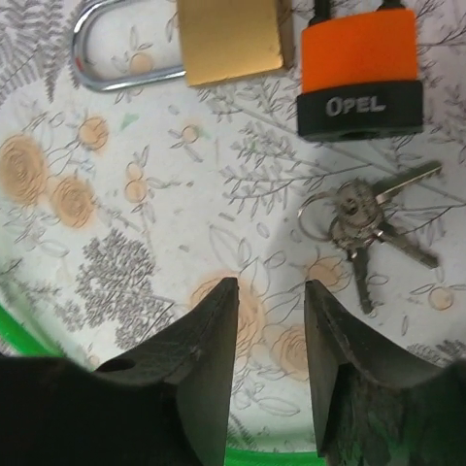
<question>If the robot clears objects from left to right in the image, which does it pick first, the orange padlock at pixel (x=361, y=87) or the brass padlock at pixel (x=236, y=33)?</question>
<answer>the brass padlock</answer>
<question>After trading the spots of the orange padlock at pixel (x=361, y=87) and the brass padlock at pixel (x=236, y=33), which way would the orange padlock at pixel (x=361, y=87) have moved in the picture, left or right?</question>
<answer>left</answer>
